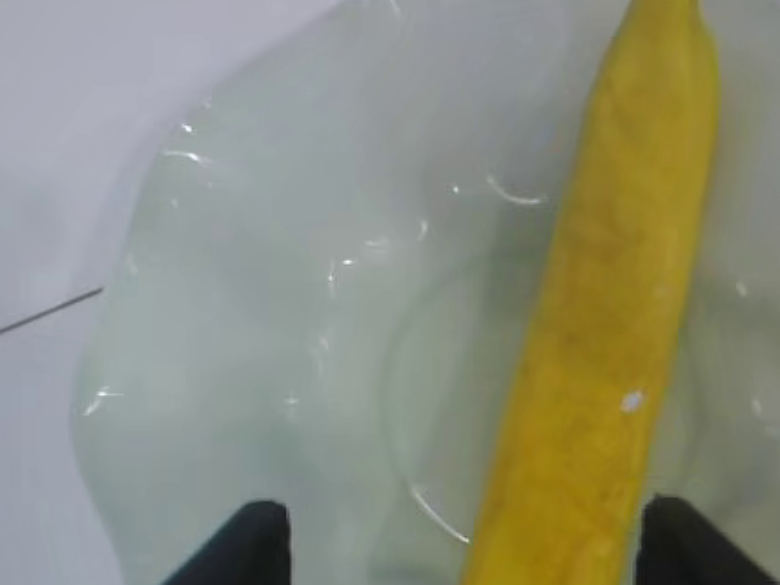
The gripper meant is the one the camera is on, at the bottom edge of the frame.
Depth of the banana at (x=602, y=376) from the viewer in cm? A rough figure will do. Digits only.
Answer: 21
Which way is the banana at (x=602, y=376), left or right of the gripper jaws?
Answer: right
